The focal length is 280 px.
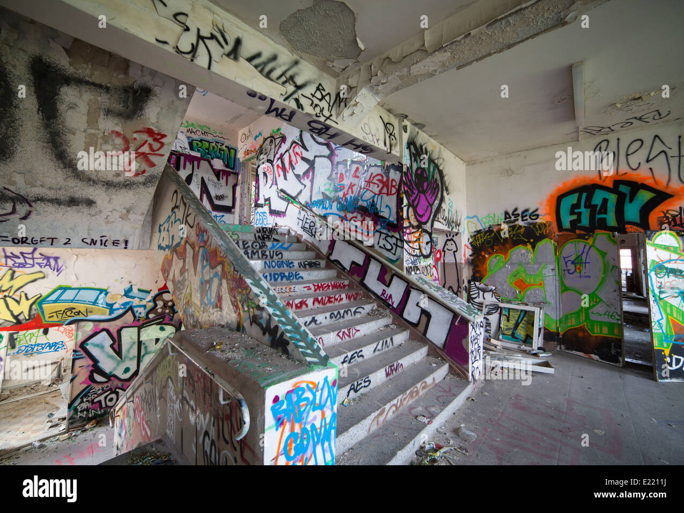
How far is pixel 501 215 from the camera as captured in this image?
21.2 feet

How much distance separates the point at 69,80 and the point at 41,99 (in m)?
0.33

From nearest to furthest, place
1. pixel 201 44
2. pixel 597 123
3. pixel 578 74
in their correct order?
pixel 201 44 → pixel 578 74 → pixel 597 123

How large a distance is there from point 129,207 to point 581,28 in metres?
5.83

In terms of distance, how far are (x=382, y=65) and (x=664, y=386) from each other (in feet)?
21.1

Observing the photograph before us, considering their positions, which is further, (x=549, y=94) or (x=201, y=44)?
(x=549, y=94)

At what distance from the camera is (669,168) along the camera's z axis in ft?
15.5

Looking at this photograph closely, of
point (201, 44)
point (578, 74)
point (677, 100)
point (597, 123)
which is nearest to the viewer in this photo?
point (201, 44)

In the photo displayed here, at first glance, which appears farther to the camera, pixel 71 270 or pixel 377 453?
pixel 71 270

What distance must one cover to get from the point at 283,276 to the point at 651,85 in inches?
229

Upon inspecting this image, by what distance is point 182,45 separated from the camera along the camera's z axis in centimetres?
226

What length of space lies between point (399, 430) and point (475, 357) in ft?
6.48

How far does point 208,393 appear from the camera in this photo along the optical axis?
218 centimetres

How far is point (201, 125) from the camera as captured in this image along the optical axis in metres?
8.18

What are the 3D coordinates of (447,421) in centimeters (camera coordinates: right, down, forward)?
(128, 200, 335)

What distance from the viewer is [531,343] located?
594 centimetres

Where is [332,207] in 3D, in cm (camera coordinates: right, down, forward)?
(-22, -113, 635)

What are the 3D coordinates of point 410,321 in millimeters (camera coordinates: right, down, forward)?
(1143, 1088, 4639)

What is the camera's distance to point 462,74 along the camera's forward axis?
3510 mm

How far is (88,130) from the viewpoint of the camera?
10.3 ft

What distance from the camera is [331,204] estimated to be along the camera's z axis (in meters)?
6.39

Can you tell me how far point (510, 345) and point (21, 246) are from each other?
8.46m
